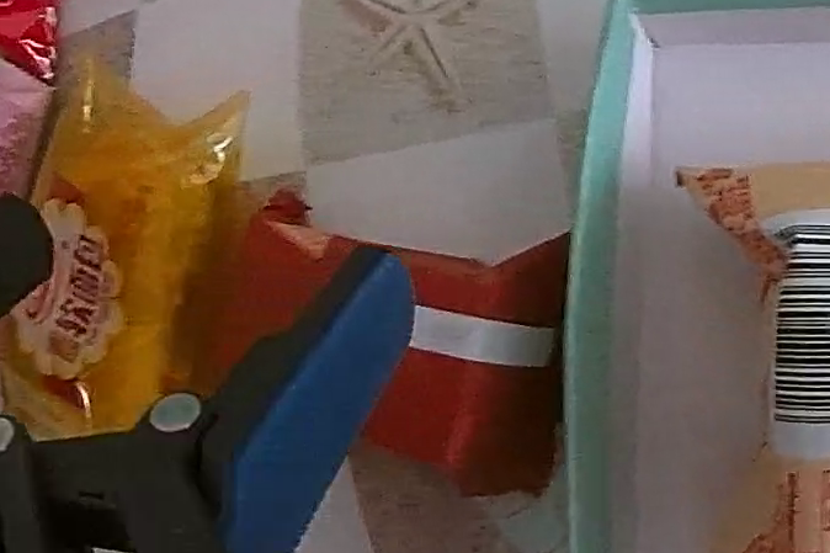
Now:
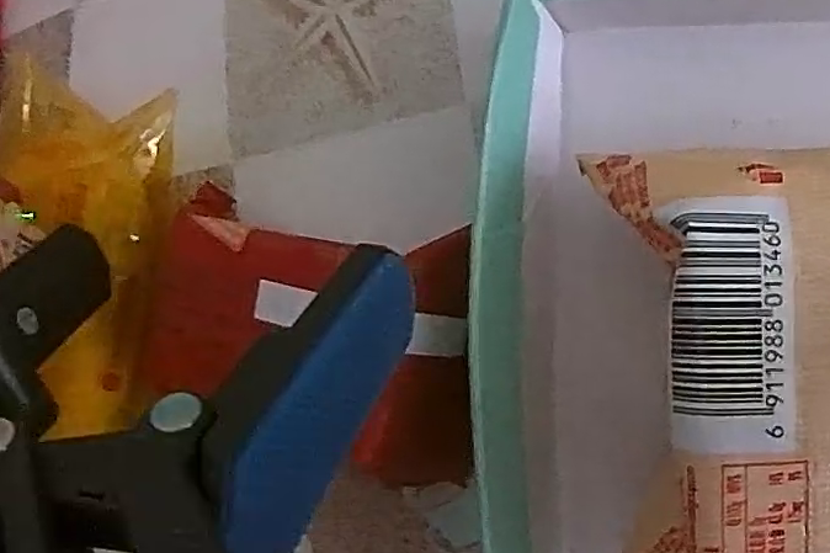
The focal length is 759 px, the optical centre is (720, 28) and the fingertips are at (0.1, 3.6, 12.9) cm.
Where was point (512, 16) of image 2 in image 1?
[614, 30]
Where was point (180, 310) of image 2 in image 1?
[248, 316]
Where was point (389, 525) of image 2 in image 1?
[462, 533]
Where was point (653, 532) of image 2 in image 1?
[742, 539]
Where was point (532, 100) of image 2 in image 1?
[627, 112]
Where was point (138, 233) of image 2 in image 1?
[202, 237]
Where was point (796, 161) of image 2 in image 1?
out of view
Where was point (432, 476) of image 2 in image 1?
[507, 484]
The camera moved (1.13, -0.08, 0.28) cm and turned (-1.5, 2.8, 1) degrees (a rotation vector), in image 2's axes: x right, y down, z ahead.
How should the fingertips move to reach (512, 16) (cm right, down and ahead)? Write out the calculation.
In image 1: (614, 30)
Lens distortion: small
With the camera's turn undone = (614, 30) rotated by (1.5, -2.8, -1) degrees = (576, 12)
Disparity in x = 576 - 512 = 64 px
Pixels from centre = 576 - 720 = -144 px
Depth = (focal length × move right - pixels from centre × move ahead) / disparity = (759 × 1.13 - (-144) × 0.28) / 64 = (857.67 - (-40.32)) / 64 = 897.99 / 64 = 14.0 cm
Right of the camera = (x - centre x) × depth / focal length = (512 - 720) × 14.0 / 759 = -3.8 cm
Down from the camera = (y - centre y) × depth / focal length = (16 - 28) × 14.0 / 759 = -0.2 cm
Offset = (right, down, depth) - fingertips = (-3.8, -0.2, 14.0) - (0.1, 3.6, 12.9) = (-3.9, -3.8, 1.1) cm
Between the fingers? no
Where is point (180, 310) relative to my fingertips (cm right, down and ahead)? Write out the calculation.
In image 1: (248, 316)
Lens distortion: too large to triangulate
Depth by eye ≈ 11.9 cm
Right of the camera ≈ -11.1 cm
Down from the camera ≈ 5.8 cm
Offset = (right, down, depth) - fingertips = (-11.1, 5.8, 11.9) - (0.1, 3.6, 12.9) = (-11.2, 2.2, -1.0) cm
Between the fingers? no
